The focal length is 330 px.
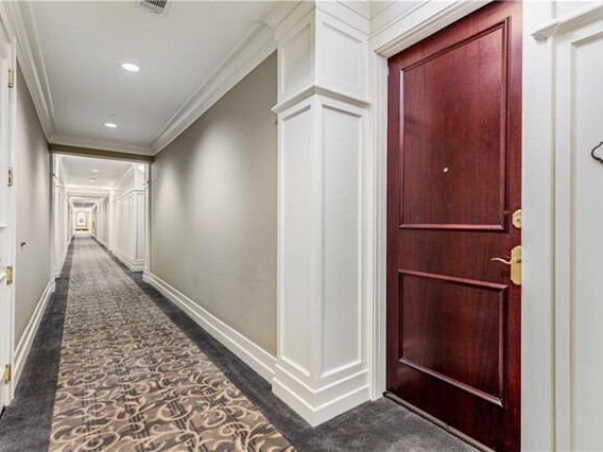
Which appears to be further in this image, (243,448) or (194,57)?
(194,57)

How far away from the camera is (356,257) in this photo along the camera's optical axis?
209 centimetres

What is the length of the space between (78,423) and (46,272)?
12.9 ft

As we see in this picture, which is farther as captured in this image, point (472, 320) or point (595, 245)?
point (472, 320)

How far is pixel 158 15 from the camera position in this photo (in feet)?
7.25

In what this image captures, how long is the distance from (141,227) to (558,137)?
8459mm

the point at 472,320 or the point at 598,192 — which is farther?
the point at 472,320

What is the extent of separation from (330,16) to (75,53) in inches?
86.8

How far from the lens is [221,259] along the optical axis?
335 cm

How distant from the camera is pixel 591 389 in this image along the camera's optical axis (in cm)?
122

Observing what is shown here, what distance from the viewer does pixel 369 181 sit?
6.87 feet

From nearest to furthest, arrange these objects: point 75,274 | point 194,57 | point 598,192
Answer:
point 598,192, point 194,57, point 75,274

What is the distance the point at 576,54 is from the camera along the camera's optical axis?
123 cm

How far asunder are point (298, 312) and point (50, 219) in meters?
5.42

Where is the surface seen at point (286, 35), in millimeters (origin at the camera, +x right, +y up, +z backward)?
(-100, 1256, -2148)

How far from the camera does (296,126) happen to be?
2078 millimetres

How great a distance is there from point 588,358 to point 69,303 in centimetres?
568

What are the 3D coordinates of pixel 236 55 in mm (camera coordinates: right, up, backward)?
(-547, 1432, -2750)

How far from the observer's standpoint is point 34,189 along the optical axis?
3.73 metres

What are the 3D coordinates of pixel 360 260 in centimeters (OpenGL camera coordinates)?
(38, -22, -210)

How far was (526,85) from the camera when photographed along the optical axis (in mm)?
1369

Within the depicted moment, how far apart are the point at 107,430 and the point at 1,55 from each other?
2.28 m

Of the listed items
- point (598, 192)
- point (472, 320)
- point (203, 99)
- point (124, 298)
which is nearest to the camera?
point (598, 192)
